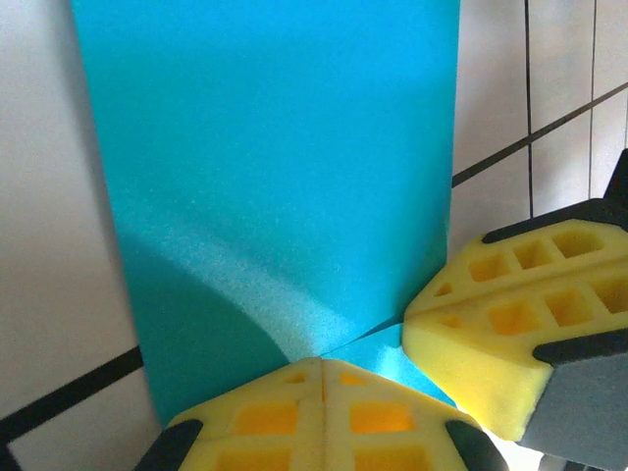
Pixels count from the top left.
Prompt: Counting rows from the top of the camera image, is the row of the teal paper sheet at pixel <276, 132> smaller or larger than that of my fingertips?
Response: smaller

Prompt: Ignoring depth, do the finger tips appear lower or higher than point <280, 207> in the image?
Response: lower

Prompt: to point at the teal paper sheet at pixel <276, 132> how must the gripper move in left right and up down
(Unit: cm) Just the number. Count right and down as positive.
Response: -1, -6

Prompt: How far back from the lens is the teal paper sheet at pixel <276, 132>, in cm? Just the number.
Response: 8

